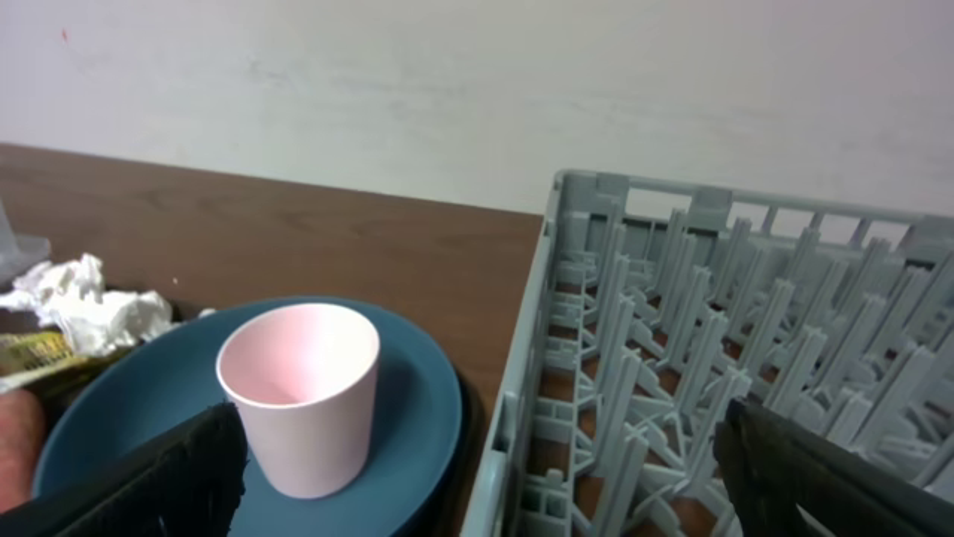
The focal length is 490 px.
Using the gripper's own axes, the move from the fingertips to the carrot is 9.4 inches left, 4.9 inches down and 4.7 inches forward.
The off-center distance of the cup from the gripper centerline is 3.9 inches left.
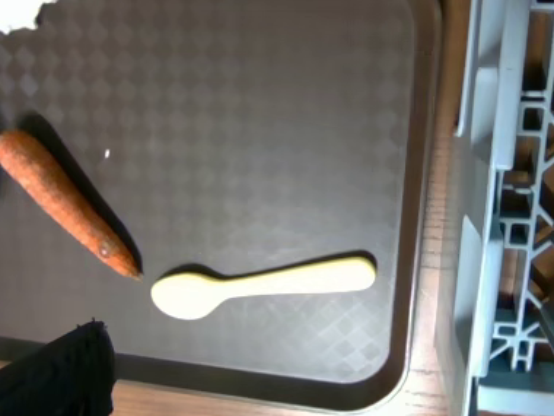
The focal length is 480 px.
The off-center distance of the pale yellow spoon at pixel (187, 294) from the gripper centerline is 4.1 inches left.
